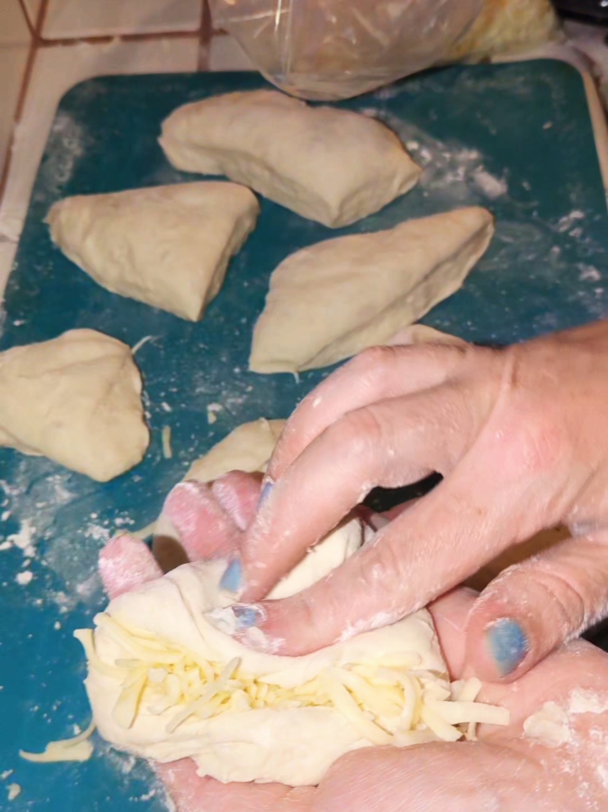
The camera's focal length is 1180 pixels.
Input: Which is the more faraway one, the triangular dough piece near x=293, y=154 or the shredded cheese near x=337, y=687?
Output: The triangular dough piece
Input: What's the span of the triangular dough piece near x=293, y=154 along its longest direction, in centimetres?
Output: ~8.6cm
